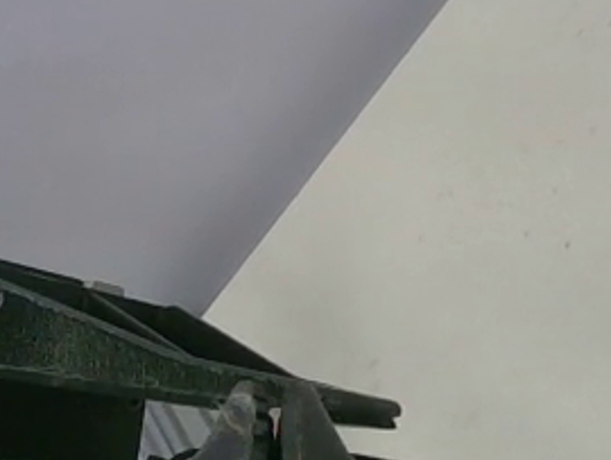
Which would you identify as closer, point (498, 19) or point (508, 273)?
point (508, 273)

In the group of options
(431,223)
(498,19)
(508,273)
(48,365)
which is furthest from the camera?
(498,19)

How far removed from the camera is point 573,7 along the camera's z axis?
69.8 centimetres

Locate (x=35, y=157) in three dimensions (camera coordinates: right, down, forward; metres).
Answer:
(-0.236, -0.062, 0.769)

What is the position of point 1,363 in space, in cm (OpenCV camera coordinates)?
(-5.6, 2.4, 15.8)

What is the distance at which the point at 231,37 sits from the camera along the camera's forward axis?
2.636 ft

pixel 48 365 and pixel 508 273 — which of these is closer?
pixel 48 365

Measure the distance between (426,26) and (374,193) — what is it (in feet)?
0.72

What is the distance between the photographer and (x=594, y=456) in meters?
0.49

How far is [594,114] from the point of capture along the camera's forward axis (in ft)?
2.06

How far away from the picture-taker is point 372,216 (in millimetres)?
737

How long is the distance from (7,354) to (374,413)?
6.8 centimetres

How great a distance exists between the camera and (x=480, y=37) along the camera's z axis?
2.479ft

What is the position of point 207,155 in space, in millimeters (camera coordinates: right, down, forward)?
(-93, -69, 839)

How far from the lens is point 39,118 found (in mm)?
757

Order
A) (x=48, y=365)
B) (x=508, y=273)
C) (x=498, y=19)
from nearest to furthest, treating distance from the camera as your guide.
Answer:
(x=48, y=365)
(x=508, y=273)
(x=498, y=19)

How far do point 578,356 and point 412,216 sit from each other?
205 millimetres

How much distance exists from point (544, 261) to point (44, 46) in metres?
0.44

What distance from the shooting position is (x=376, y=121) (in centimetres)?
79.9

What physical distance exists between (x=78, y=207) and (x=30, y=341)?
0.67 metres

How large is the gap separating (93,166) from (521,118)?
1.227 ft

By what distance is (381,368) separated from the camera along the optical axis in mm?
641
